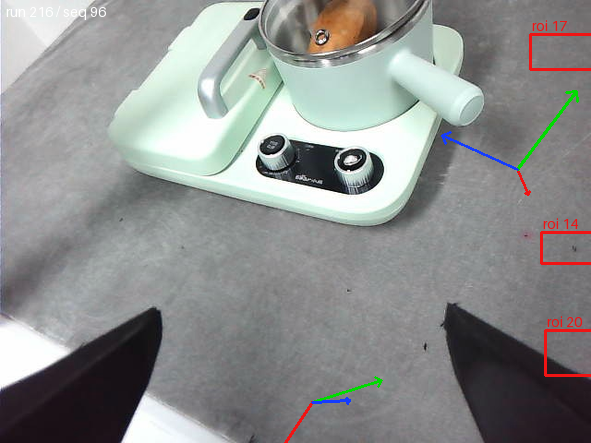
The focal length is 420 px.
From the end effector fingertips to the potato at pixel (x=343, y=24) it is 0.334 m.
